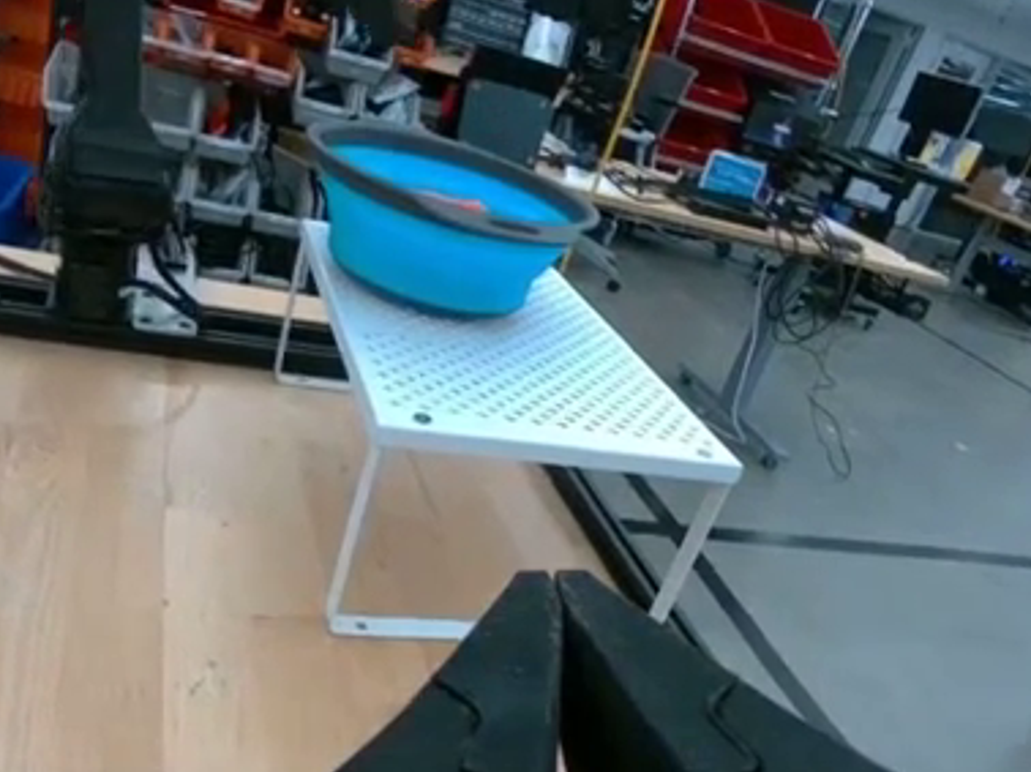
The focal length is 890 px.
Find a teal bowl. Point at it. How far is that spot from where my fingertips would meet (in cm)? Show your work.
Where the fingertips would meet: at (548, 606), depth: about 10.9 cm
Teal bowl: at (445, 219), depth: about 49.9 cm
Forward = object depth - fingertip depth = 49.9 - 10.9 = 39.0 cm
Right of the fingertips: about -2.0 cm
Down from the fingertips: about -15.2 cm
Straight-line distance = sqrt(forward^2 + right^2 + down^2) = sqrt(39.0^2 + (-2.0)^2 + (-15.2)^2) = 41.9 cm
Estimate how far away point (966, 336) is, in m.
5.395
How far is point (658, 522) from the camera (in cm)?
252.7
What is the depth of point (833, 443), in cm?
342.2
